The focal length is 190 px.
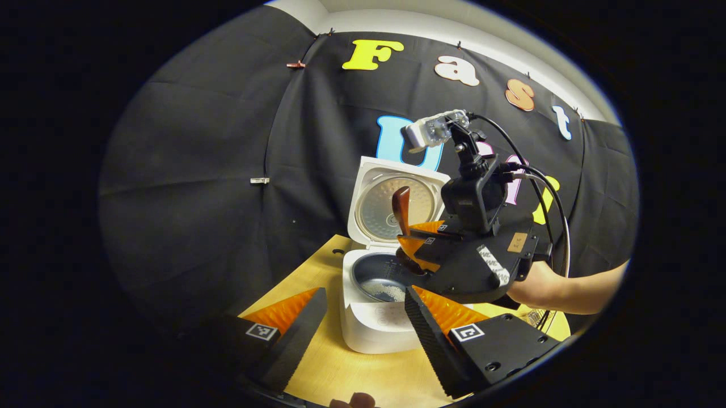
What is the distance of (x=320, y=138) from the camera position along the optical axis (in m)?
0.753

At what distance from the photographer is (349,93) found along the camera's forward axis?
68.4 cm

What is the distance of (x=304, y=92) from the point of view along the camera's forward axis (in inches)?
27.09

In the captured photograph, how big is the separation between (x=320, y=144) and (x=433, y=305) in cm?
80.7

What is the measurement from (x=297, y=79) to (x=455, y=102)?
2.529 feet

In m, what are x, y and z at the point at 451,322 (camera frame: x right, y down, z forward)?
(0.051, 0.077, 0.075)

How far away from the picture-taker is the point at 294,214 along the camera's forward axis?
853 mm

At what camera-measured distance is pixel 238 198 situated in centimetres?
64.5

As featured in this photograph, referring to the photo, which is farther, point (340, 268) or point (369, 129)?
point (369, 129)

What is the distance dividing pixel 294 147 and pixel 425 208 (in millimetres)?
667

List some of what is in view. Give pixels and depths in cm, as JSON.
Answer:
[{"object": "open rice cooker", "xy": [374, 317], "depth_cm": 21.1}]

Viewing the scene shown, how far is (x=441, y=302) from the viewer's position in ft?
0.340

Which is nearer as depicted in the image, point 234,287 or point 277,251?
point 234,287

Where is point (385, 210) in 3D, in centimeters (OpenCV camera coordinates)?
(5.3, 1.0, 43.4)

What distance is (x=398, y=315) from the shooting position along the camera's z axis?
0.221 metres

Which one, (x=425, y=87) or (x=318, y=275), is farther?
(x=425, y=87)

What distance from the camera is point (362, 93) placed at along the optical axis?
676 millimetres

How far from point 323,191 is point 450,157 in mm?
597
